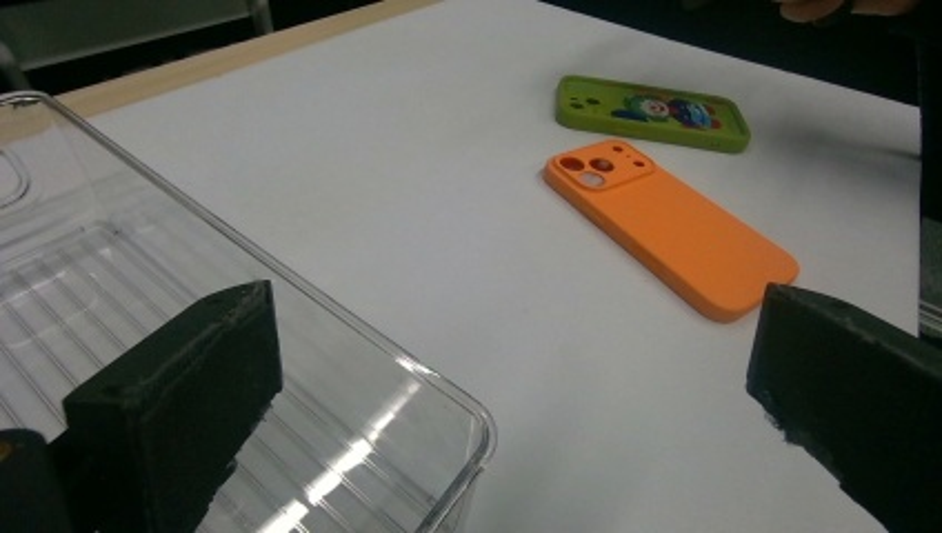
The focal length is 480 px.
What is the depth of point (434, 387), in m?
0.132
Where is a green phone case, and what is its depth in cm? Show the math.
Location: (616, 107)
Edges: (558, 99), (747, 128)
Apparent size = sqrt((747 - 558)^2 + (128 - 99)^2) = 191 px
Physical size ≈ 15.2 cm
Distance from the camera = focal length * physical size / apparent size = 480 * 15.2 / 191 = 38.2 cm
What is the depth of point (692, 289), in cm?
25.0
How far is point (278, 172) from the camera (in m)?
0.308
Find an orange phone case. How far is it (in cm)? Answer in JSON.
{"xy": [705, 252], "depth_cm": 26.9}
